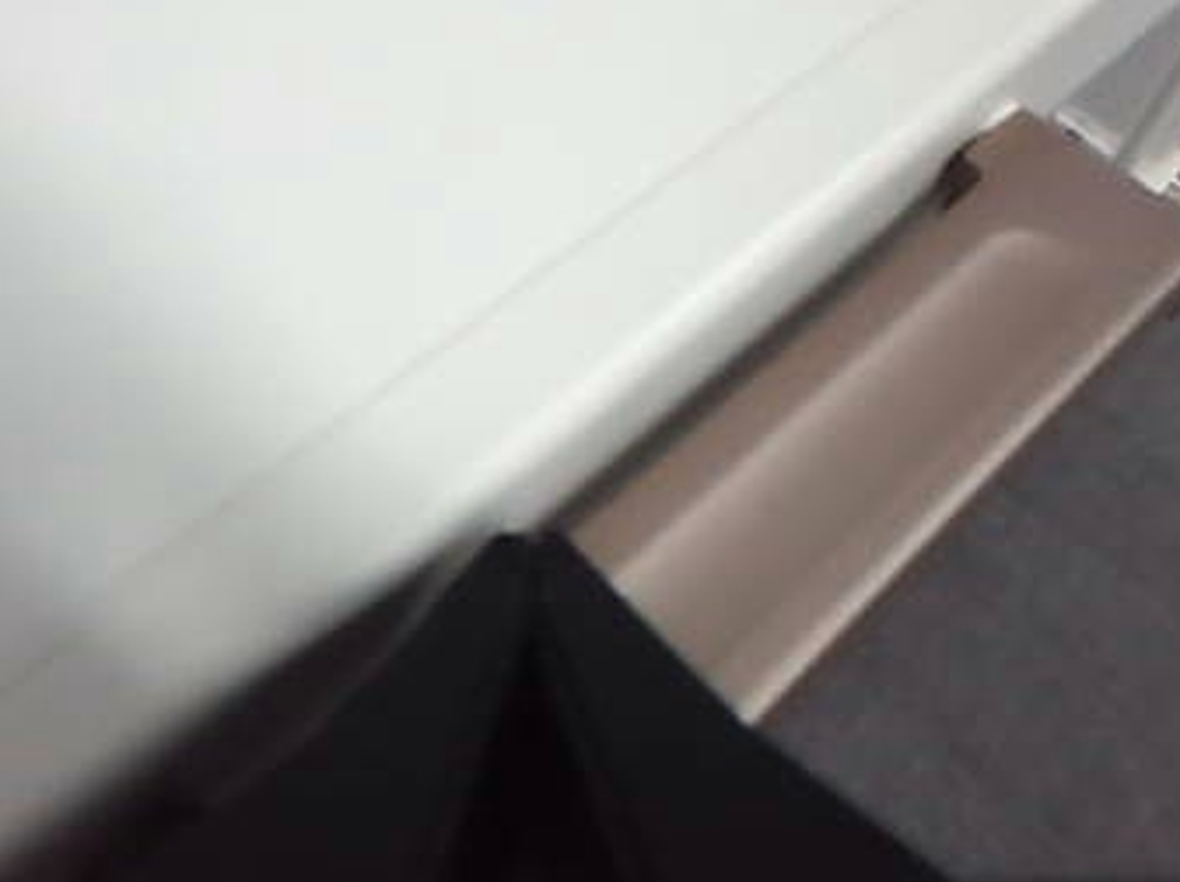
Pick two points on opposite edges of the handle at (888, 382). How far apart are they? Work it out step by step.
Real size: about 2.3 cm
Opposite edges: (824, 316), (985, 481)
Apparent size = sqrt((985 - 824)^2 + (481 - 316)^2) = 231 px
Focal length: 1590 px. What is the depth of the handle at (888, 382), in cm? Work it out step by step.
Distance from the camera = focal length * real size / apparent size = 1590 * 2.3 / 231 = 15.8 cm
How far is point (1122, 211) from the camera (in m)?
0.17
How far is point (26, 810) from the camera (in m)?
0.11
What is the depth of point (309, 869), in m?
0.08
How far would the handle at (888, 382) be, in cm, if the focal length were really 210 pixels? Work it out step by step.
Distance from the camera = focal length * real size / apparent size = 210 * 2.3 / 231 = 2.1 cm
